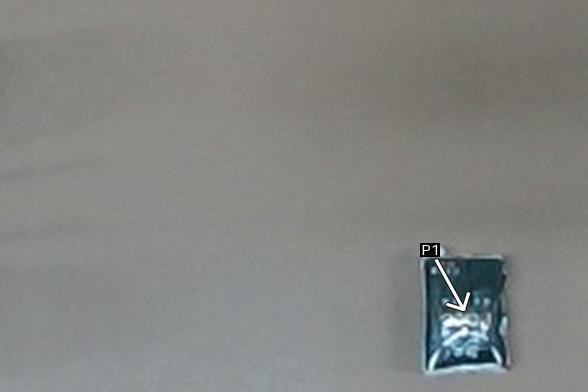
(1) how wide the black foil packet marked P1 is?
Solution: Approximately 5.2 cm.
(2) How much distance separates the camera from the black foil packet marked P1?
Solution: Approximately 64.7 cm.
